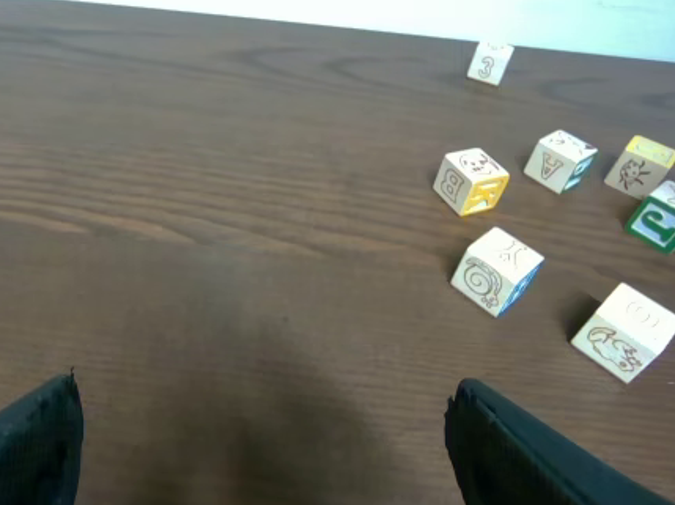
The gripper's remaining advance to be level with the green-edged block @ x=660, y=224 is 0.216 m.
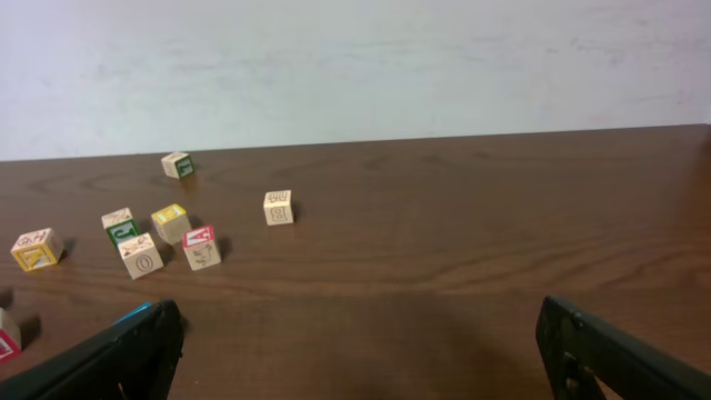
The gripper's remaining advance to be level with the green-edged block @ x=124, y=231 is 0.276 m.
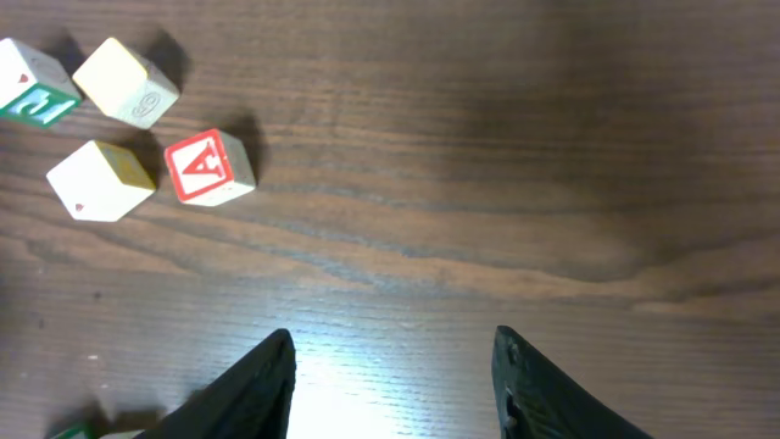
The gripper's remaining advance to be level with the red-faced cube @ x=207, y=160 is 0.118 m.
